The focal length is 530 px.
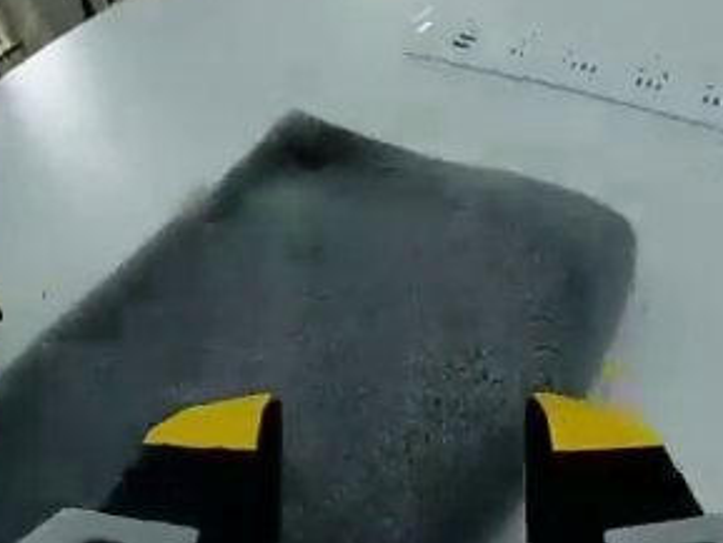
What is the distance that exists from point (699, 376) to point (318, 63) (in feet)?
0.96

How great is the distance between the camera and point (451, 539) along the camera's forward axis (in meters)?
0.13

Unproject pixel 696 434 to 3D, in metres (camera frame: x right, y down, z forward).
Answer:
(0.105, 0.058, 0.142)

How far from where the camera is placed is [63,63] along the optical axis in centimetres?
45.5

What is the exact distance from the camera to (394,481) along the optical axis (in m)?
0.14

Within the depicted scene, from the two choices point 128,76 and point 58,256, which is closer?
point 58,256

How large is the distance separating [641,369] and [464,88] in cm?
19.0

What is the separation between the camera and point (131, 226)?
0.865 ft

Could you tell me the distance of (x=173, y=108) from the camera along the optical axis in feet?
1.10

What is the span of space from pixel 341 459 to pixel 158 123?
268 mm

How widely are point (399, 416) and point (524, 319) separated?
0.05 metres

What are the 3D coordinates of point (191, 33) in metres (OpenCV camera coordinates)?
(-0.156, -0.206, 0.422)

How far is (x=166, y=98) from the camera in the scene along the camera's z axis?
1.143 ft

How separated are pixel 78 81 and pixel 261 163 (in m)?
0.30

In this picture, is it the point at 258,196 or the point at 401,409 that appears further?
the point at 258,196

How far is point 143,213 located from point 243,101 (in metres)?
0.10

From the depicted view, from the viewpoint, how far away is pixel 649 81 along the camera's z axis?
0.843 feet

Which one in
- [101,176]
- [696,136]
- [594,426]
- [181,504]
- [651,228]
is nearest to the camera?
[181,504]

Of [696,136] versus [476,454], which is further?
[696,136]

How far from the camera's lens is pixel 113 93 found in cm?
37.6

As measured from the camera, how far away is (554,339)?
15.4 cm

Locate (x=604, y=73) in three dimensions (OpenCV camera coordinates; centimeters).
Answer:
(14.2, -11.1, 27.0)

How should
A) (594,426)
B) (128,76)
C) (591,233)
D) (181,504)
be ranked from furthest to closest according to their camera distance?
(128,76) > (591,233) > (594,426) > (181,504)
